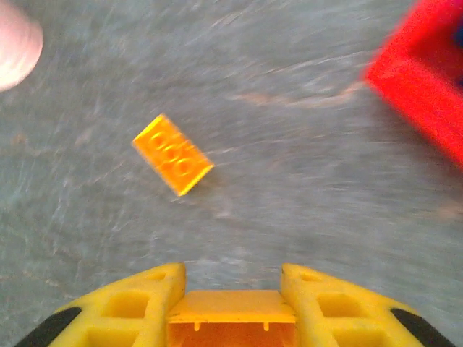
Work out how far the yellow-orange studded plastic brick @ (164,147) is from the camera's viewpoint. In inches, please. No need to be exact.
9 in
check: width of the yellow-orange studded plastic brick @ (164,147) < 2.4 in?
yes
